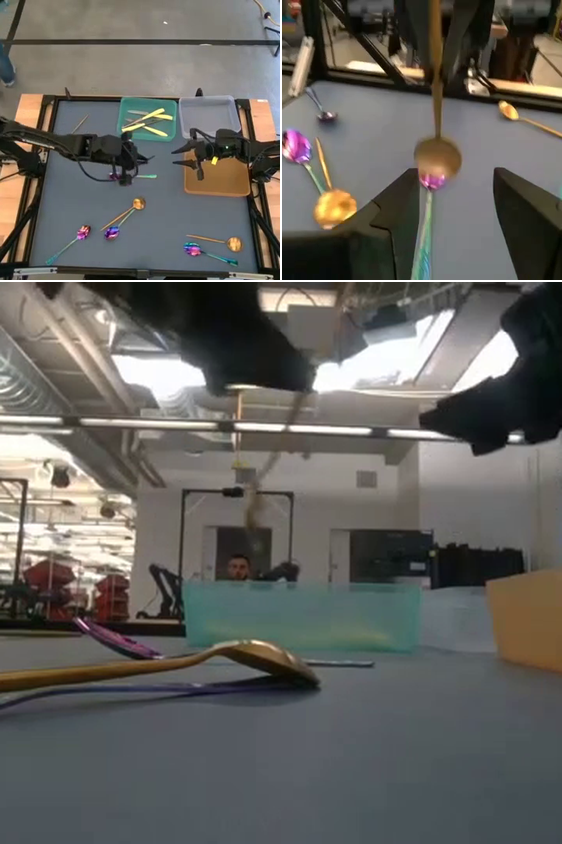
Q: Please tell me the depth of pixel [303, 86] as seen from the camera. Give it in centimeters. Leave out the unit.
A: 62.2
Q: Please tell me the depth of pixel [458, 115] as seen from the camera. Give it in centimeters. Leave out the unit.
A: 56.6
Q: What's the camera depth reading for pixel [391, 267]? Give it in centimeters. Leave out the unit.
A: 6.0
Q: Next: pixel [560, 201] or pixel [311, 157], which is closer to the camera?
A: pixel [560, 201]
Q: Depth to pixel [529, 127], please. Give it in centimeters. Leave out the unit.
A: 54.1
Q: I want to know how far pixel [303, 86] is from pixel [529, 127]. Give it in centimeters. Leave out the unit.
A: 53.7
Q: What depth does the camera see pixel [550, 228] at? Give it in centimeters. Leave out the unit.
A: 6.3
